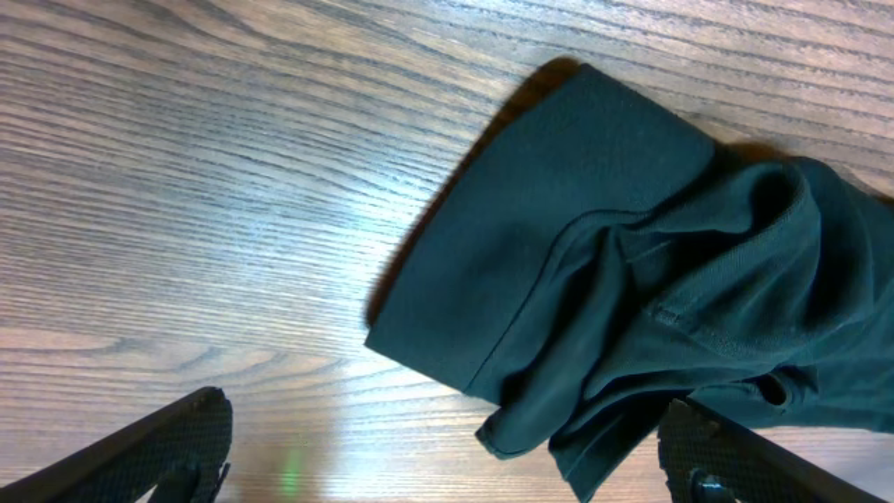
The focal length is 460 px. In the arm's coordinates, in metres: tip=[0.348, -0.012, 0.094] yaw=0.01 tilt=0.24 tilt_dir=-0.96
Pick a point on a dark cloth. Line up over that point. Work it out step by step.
Dark cloth: pixel (637, 273)
Spot straight below the gripper: (410, 177)
Error right in the picture: about 0.101 m
Error up in the picture: about -0.048 m
Picture right, in the arm's axes = (cos(yaw), sin(yaw)) = (cos(0.01), sin(0.01)) = (1.000, 0.010)
Picture up, in the arm's axes = (-sin(yaw), cos(yaw)) = (-0.010, 1.000)
Move = error right * picture right + error up * picture up = 0.101 * (1.000, 0.010) + (-0.048) * (-0.010, 1.000) = (0.101, -0.047) m
New position = tip + move = (0.348, -0.012) + (0.101, -0.047) = (0.449, -0.059) m
Length of the move = sqrt(0.101^2 + (-0.047)^2) = 0.111 m
Lined up to begin with (within 0.02 m)? 0.111 >= 0.02, so no
